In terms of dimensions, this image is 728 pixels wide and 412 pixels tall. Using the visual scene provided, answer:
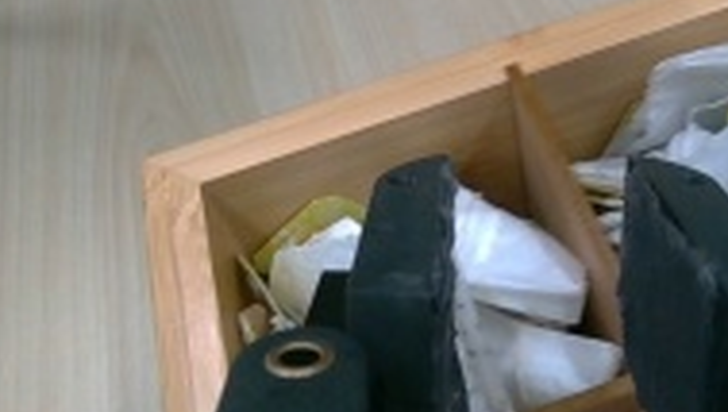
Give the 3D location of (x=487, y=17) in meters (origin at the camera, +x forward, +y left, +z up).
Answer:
(0.285, -0.043, 0.065)

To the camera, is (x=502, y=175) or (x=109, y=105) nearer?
(x=502, y=175)

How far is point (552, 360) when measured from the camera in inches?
5.76

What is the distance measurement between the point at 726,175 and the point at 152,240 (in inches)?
4.29

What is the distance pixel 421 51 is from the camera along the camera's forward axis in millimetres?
283

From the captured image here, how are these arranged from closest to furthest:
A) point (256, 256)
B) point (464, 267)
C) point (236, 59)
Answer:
point (464, 267) < point (256, 256) < point (236, 59)

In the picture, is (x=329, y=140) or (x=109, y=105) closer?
(x=329, y=140)

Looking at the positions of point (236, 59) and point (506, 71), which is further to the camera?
point (236, 59)

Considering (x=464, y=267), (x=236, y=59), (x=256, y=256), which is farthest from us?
(x=236, y=59)

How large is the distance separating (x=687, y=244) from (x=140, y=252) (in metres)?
0.21

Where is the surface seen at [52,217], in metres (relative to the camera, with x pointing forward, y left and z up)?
(0.280, 0.098, -0.003)

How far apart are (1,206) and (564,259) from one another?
0.669 feet

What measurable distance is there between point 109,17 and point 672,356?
0.29 metres

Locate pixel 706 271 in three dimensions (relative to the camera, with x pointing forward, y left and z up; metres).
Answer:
(0.071, -0.030, -0.006)

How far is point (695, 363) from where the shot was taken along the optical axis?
73mm

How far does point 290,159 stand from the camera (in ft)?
0.57

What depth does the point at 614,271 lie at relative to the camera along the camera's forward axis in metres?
0.14

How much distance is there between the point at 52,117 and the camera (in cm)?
30.6

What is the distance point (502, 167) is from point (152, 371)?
0.12 m

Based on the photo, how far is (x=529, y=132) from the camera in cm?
16.8

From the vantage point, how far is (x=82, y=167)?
289 mm

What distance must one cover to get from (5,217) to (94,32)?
0.269ft

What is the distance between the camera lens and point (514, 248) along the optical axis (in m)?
0.16
